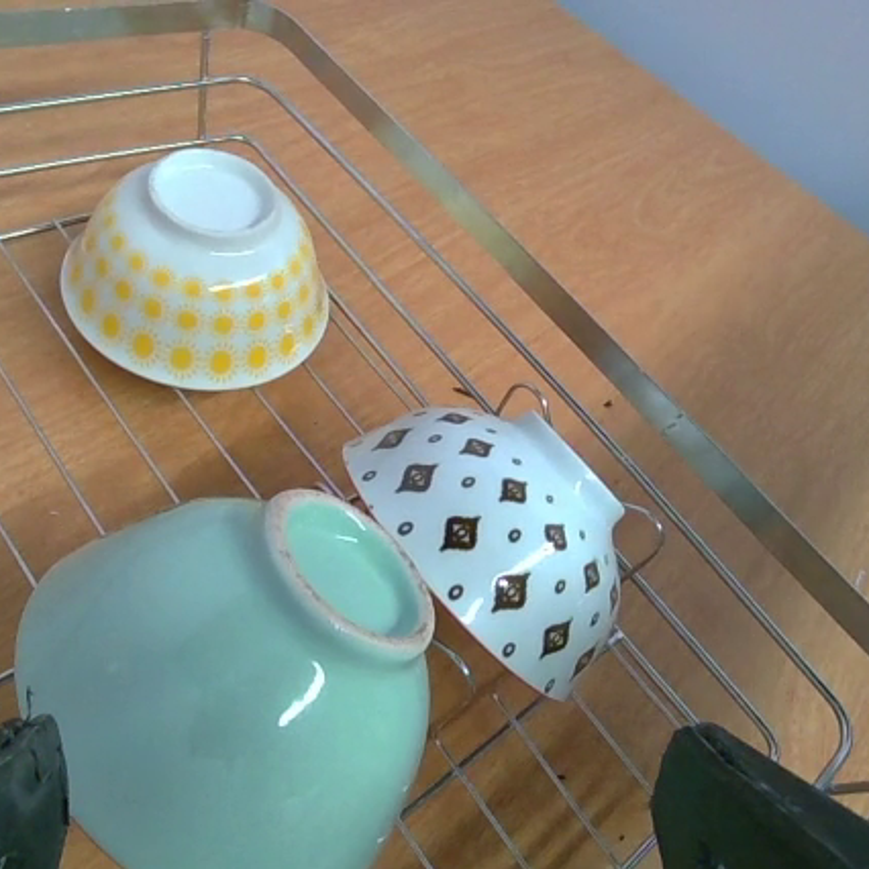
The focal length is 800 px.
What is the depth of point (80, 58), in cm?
49.0
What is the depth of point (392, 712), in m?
0.194
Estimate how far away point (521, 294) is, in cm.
48.5
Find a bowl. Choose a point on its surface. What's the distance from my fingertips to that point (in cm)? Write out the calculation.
Where the fingertips would meet: at (359, 766), depth ~ 9.5 cm
Bowl: at (190, 276), depth ~ 31.9 cm
Forward = object depth - fingertip depth = 31.9 - 9.5 = 22.4 cm
Right of the fingertips ~ -6.6 cm
Down from the fingertips ~ -11.7 cm
Distance = sqrt(forward**2 + right**2 + down**2) = sqrt(22.4**2 + (-6.6)**2 + (-11.7)**2) = 26.1 cm
